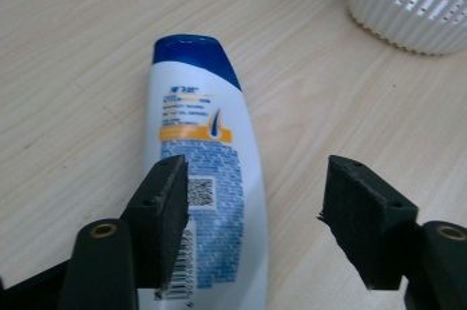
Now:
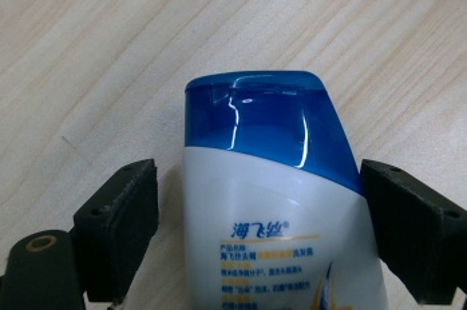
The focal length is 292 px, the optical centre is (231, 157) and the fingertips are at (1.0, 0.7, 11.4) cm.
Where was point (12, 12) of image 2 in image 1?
[58, 25]
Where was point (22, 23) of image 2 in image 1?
[63, 30]
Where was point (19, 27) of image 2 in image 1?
[60, 32]
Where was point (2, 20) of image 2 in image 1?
[51, 29]
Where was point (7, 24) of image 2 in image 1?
[54, 30]
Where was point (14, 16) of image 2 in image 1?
[58, 27]
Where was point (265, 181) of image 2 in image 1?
[187, 71]
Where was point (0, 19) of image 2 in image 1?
[50, 28]
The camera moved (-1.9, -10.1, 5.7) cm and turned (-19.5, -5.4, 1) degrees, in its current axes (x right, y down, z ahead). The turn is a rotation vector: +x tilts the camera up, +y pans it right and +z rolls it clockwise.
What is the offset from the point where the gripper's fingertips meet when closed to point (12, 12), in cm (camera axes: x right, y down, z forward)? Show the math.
Match in image 1: (58, 25)
Lens distortion: small
Corrected for the turn = (58, 25) rotated by (19.5, 5.4, -1) degrees = (53, -106)
Shift in y = -106 − 12 = -118 px
Pixels from centre = -106 − 157 = -263 px
Depth = (focal length × move down − pixels from centre × move ahead) / shift = (292 × (-10.1) − (-263) × 5.7) / (-118) = (-2949.2 − (-1499.1)) / (-118) = -1450.1 / (-118) = 12.3 cm
Right of the camera = (x − centre x) × depth / focal length = (12 − 231) × 12.3 / 292 = -9.2 cm
Down from the camera = (y − centre y) × depth / focal length = (12 − 157) × 12.3 / 292 = -6.1 cm
From the fingertips = (right, down, depth) − fingertips = (-9.2, -6.1, 12.3) − (1.0, 0.7, 11.4) = (-10.2, -6.8, 0.9) cm
Between the fingers? no
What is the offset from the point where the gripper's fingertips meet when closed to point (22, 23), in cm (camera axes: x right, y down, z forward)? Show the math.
Match in image 1: (63, 30)
Lens distortion: small
Corrected for the turn = (63, 30) rotated by (19.5, 5.4, -1) degrees = (60, -99)
Shift in y = -99 − 23 = -122 px
Pixels from centre = -99 − 157 = -256 px
Depth = (focal length × move down − pixels from centre × move ahead) / shift = (292 × (-10.1) − (-256) × 5.7) / (-122) = (-2949.2 − (-1459.2)) / (-122) = -1490 / (-122) = 12.2 cm
Right of the camera ≈ -8.9 cm
Down from the camera ≈ -5.7 cm
From the fingertips = (right, down, depth) − fingertips = (-8.9, -5.7, 12.2) − (1.0, 0.7, 11.4) = (-9.9, -6.4, 0.8) cm
Between the fingers? no
